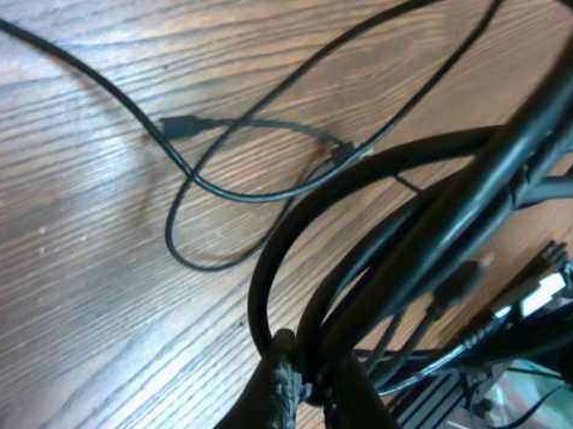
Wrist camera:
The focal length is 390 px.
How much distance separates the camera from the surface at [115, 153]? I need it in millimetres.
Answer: 230 millimetres.
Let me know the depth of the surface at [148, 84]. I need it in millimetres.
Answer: 234 millimetres.
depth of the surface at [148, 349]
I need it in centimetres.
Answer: 25.2 centimetres.
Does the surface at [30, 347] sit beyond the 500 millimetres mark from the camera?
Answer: No.
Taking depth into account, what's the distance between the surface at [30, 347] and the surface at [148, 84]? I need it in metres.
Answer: 0.160 metres.
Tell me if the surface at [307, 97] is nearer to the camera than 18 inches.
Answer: Yes.
